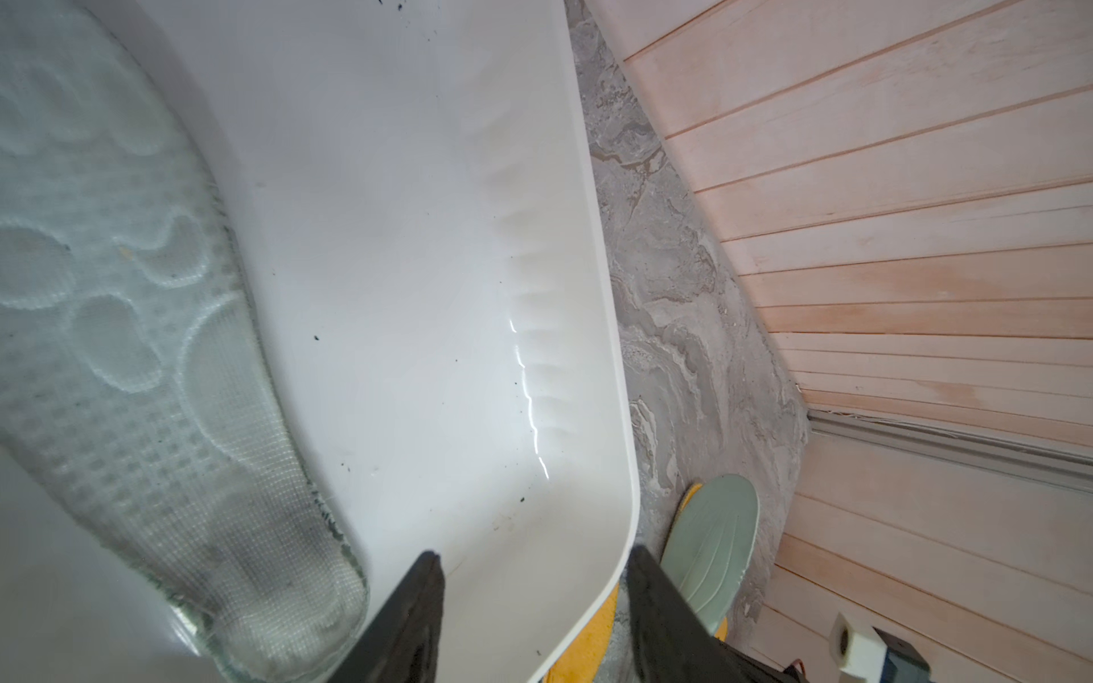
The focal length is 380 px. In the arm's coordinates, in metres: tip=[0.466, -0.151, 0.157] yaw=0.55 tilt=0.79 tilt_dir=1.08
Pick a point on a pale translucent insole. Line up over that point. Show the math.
Pale translucent insole: at (142, 423)
Where the gripper would land: (368, 436)
Offset right in the image ≈ -0.078 m
Offset up in the image ≈ 0.022 m
Image right, in the arm's axes = (cos(yaw), sin(yaw)) = (cos(0.55), sin(0.55)) = (0.853, 0.523)
Image up, in the arm's axes = (-sin(yaw), cos(yaw)) = (-0.523, 0.853)
Move = offset right × image right + offset up × image up = -0.078 × (0.853, 0.523) + 0.022 × (-0.523, 0.853) = (-0.078, -0.022) m
Target = tip + move = (0.466, -0.151) + (-0.078, -0.022) = (0.388, -0.173) m
Distance to move = √((-0.078)² + (-0.022)²) = 0.081 m
Lined up before moving (within 0.02 m)? 0.081 ≥ 0.02, so no
